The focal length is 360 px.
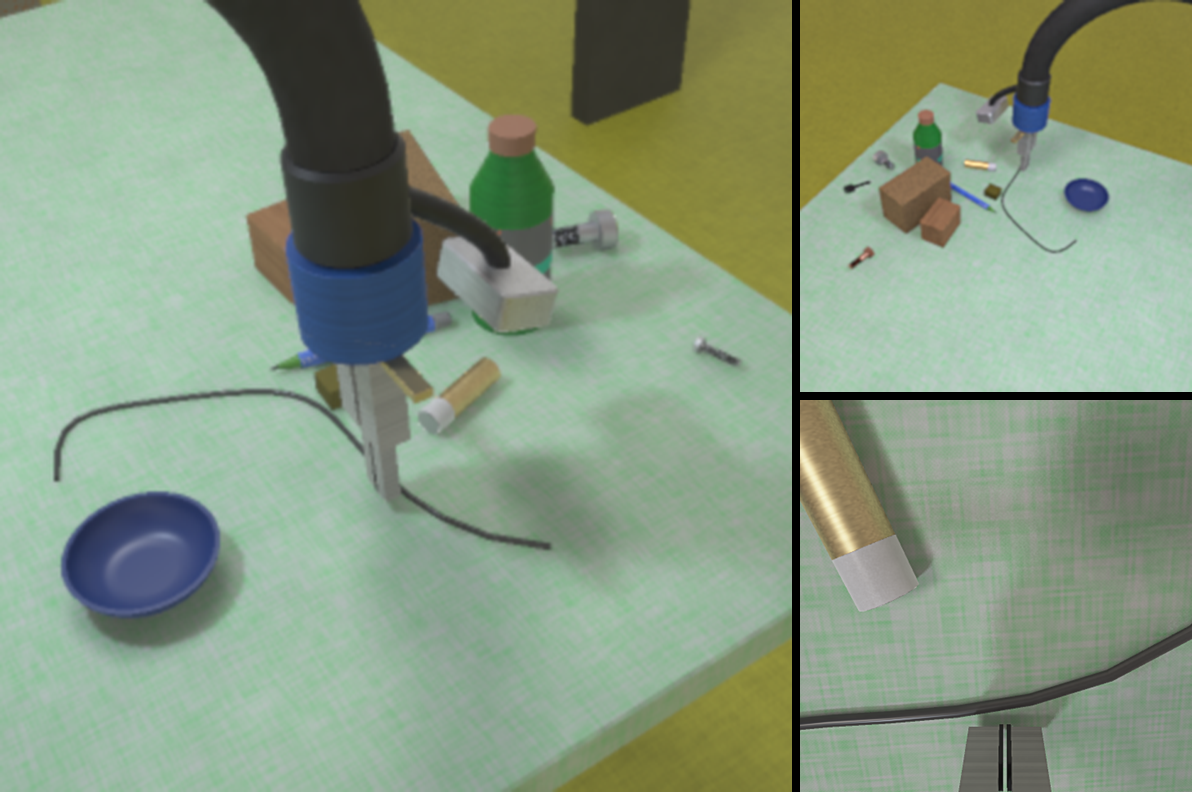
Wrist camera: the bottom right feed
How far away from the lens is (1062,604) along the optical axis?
116 mm

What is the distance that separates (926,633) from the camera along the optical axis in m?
0.118

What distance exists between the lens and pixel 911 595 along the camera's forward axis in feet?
0.377

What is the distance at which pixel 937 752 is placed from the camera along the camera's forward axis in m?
0.130

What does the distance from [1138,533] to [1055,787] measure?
0.315 feet

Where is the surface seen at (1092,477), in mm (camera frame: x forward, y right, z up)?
(106, 28, 35)

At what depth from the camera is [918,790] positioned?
0.134m

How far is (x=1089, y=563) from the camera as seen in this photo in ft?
0.369

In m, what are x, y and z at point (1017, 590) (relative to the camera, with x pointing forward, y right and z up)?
(0.115, 0.007, 0.002)

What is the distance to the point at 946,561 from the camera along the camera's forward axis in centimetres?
11.2

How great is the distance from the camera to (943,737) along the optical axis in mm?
128

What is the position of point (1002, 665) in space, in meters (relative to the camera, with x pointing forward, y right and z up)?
(0.121, 0.002, -0.023)

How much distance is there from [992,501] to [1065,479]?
22mm

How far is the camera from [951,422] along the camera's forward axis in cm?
10.2
